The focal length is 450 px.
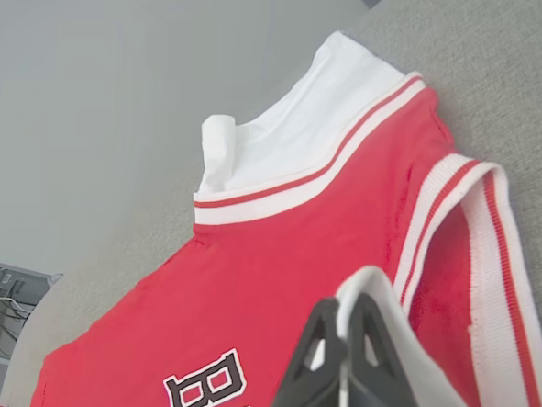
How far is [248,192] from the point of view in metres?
0.266

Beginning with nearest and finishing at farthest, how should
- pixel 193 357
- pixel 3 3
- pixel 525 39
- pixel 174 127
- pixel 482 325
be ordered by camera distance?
pixel 482 325 < pixel 525 39 < pixel 193 357 < pixel 3 3 < pixel 174 127

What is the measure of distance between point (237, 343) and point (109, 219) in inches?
27.62

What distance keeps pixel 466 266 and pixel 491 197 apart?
27 millimetres

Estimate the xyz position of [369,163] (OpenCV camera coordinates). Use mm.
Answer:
(44, -18, 202)

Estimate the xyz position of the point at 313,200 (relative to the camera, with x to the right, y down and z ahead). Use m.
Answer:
(0.021, -0.001, 0.226)

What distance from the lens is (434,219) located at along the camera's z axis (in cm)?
15.6

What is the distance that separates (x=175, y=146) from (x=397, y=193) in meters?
0.583

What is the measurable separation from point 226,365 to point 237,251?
0.065 meters

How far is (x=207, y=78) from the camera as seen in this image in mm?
620

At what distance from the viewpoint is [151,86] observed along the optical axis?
63.4 centimetres

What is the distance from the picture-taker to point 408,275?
6.30 inches

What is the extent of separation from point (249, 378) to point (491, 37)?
0.656 feet

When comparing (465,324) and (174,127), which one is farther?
(174,127)

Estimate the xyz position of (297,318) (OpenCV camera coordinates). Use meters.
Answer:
(0.012, 0.053, 0.209)

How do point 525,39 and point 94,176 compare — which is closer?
point 525,39

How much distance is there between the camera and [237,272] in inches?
10.37

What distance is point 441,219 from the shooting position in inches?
6.08

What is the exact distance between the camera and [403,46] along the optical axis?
10.01 inches

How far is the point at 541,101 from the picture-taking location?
17.1 centimetres

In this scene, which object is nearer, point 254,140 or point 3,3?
point 254,140

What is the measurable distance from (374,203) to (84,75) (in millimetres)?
537

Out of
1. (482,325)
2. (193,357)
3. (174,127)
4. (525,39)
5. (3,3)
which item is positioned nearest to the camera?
(482,325)
